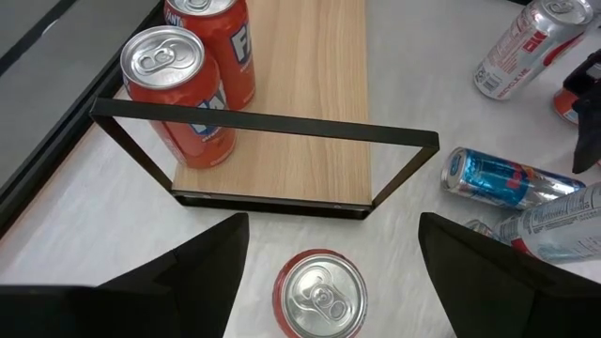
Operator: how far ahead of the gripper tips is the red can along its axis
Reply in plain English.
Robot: Measured along the approach axis, the fingertips are short of the red can by 2.2 inches.
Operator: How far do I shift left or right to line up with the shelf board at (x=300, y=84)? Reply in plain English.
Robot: To line the gripper up with the shelf board, it needs to move 0.5 inches left.
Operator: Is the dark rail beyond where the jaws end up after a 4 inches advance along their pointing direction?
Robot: no
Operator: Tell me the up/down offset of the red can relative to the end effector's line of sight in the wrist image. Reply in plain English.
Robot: The vertical component of the red can's offset from the gripper axis, in the wrist image, is 3.2 inches down.
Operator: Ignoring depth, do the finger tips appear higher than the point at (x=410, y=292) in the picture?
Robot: Yes.
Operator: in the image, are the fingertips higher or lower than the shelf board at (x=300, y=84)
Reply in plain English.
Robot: In the image, the fingertips appear lower than the shelf board at (x=300, y=84).
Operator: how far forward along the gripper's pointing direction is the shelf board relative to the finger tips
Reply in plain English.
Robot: To be level with the shelf board, the gripper must still advance 10.6 inches.
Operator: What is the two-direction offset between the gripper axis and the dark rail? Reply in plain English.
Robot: Getting the TCP in line with the dark rail takes 1.3 inches left and 0.8 inches up.
